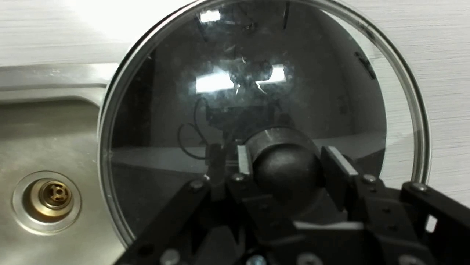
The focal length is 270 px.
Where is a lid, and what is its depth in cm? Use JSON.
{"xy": [242, 67], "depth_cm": 19.8}
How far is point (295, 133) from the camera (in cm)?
16.9
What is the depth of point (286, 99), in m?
0.201
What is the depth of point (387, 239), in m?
0.082
